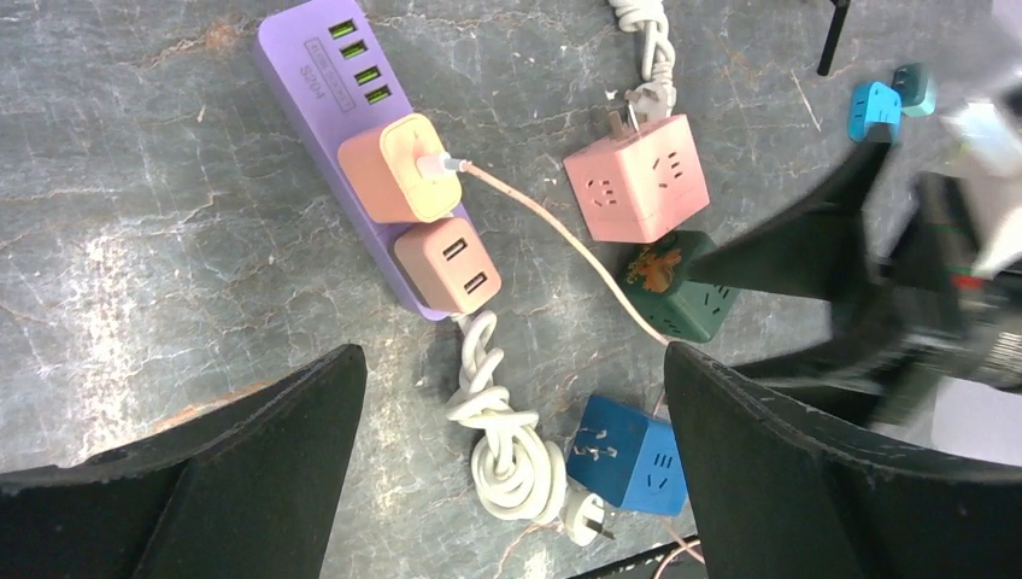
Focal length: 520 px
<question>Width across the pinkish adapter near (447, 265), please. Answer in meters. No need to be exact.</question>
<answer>0.04m</answer>
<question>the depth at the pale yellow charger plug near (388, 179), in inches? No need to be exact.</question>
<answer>8in</answer>
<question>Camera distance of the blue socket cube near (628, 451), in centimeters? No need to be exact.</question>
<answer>33cm</answer>
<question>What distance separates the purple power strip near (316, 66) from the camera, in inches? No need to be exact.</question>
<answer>9in</answer>
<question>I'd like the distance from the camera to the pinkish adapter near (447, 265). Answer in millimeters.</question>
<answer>224mm</answer>
